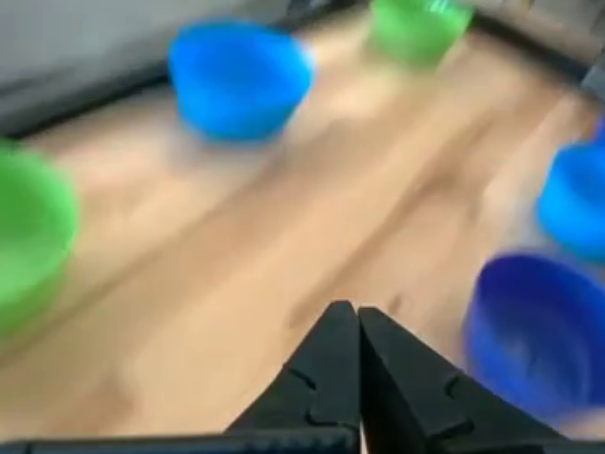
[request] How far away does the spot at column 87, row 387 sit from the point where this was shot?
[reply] approx. 10 in
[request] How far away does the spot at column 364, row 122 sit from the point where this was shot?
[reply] approx. 17 in
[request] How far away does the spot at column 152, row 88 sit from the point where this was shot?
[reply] approx. 16 in
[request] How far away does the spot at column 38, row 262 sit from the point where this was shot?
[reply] approx. 12 in
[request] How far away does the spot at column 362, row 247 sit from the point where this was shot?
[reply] approx. 14 in
